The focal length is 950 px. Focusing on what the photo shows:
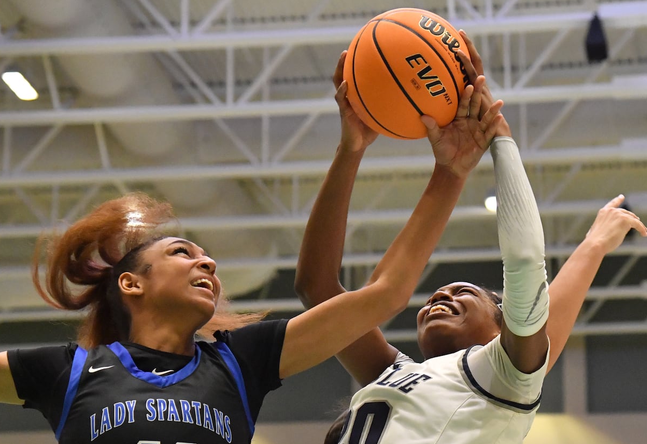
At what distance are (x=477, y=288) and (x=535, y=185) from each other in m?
8.17

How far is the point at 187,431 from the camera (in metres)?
2.23

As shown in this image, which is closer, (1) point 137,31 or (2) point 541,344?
(2) point 541,344

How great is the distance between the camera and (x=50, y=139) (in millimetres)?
9677

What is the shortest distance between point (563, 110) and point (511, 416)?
22.7ft

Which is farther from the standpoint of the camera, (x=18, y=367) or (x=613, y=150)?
(x=613, y=150)

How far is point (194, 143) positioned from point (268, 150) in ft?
2.65

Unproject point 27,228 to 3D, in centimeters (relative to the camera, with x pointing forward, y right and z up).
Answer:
(1028, -321, -7)

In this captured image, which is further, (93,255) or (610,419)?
(610,419)

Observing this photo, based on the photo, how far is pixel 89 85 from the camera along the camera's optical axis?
335 inches

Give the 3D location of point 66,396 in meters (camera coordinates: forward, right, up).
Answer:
(2.29, -0.62, -0.42)

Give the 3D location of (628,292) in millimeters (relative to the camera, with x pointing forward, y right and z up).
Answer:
(11284, 3648, -845)

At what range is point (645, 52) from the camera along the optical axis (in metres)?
10.0

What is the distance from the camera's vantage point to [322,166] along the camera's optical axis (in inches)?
353

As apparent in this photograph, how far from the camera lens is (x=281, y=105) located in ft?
26.9

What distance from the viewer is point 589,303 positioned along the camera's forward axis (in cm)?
1279

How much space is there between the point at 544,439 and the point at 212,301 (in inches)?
427

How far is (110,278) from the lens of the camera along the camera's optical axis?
2673 millimetres

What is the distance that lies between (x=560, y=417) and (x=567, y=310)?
1050cm

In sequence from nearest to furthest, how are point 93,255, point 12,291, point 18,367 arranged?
point 18,367 → point 93,255 → point 12,291

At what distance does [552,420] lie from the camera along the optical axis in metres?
12.6

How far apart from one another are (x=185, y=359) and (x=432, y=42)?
3.66 ft

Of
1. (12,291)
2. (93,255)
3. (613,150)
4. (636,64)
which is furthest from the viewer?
(12,291)
